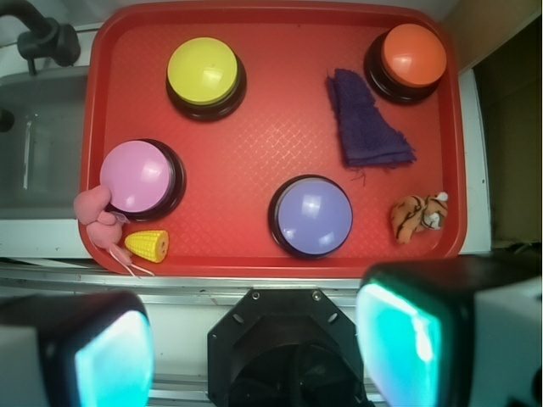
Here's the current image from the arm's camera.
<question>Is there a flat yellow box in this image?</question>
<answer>no</answer>
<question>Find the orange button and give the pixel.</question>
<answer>(411, 55)</answer>
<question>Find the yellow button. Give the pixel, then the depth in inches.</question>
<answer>(204, 74), 10.5 in</answer>
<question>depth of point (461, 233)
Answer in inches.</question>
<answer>10.9 in</answer>
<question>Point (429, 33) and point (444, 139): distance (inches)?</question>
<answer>4.5 in</answer>
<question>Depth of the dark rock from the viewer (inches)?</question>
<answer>no dark rock in this image</answer>
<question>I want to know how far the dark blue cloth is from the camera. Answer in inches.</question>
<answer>11.1 in</answer>
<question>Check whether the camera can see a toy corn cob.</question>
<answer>yes</answer>
